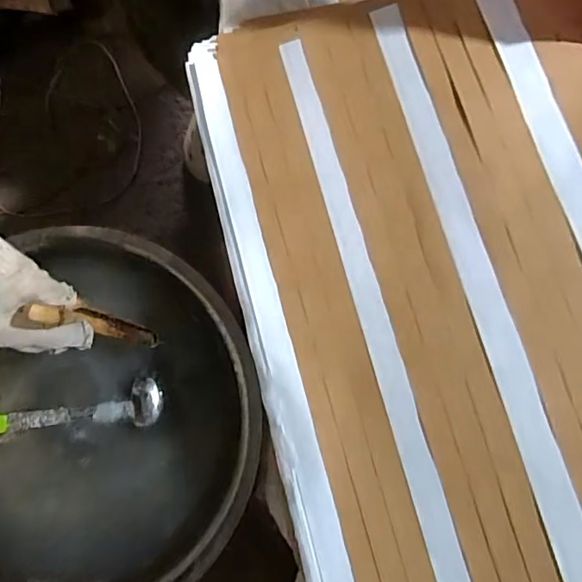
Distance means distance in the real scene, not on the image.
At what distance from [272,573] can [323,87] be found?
18.88 inches

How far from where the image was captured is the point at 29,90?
104.5 cm

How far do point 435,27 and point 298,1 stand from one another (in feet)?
0.476

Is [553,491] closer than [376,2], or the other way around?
[553,491]

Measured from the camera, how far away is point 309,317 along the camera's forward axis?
18.39 inches

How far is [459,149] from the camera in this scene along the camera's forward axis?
0.460 meters

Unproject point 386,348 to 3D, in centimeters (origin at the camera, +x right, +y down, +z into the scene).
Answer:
(7.4, 4.4, 46.0)

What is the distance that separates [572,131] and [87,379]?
20.13 inches

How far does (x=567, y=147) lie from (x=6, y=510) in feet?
2.048

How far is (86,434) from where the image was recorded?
572mm

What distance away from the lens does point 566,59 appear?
1.482 ft

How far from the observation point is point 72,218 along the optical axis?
43.00 inches

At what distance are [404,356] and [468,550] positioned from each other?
14.1cm

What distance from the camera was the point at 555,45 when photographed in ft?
1.487

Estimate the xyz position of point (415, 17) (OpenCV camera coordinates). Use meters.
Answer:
(0.108, -0.240, 0.472)

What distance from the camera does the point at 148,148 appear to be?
1104 mm

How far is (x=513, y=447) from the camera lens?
438mm

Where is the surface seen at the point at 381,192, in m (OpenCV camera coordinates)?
(0.075, -0.084, 0.470)

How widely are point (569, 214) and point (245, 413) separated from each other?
1.079 feet
